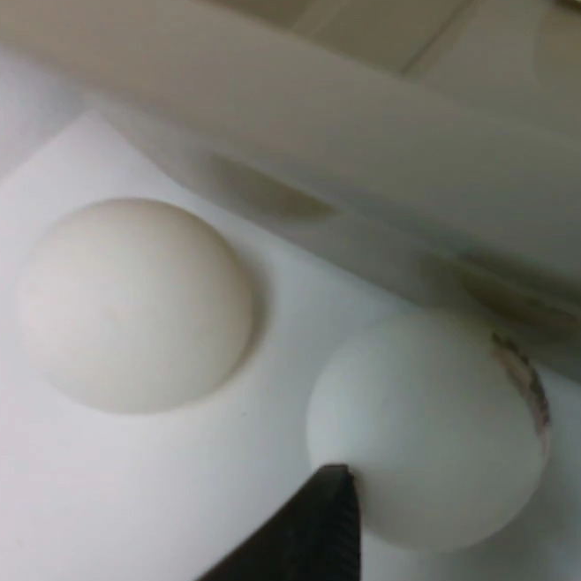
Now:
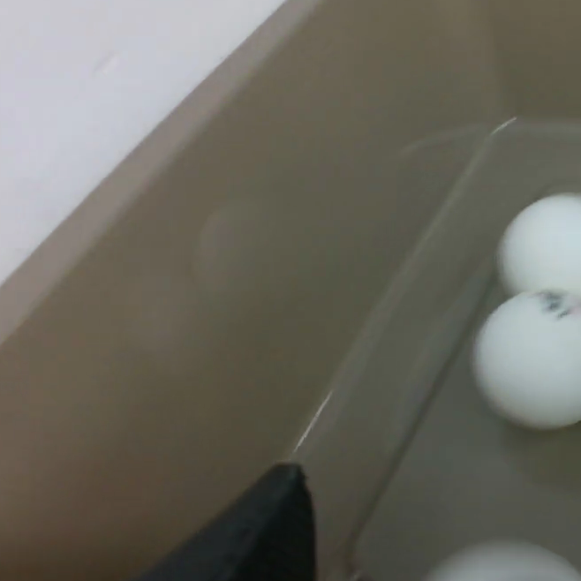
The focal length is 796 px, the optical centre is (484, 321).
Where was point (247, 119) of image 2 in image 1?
out of view
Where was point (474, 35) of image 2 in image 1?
out of view
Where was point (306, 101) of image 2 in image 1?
out of view
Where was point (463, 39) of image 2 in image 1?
out of view
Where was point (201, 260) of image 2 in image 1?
out of view
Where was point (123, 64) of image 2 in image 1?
out of view
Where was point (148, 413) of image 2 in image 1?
out of view
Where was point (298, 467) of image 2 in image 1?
on the gripper
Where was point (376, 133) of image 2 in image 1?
out of view
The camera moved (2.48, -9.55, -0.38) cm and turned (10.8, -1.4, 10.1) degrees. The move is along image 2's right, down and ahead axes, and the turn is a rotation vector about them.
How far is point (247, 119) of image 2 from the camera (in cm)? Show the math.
Match in image 1: out of view, so can't triangulate
Estimated depth ≈ 23.4 cm
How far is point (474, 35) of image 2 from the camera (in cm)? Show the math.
Match in image 1: out of view, so can't triangulate
Estimated depth ≈ 30.4 cm
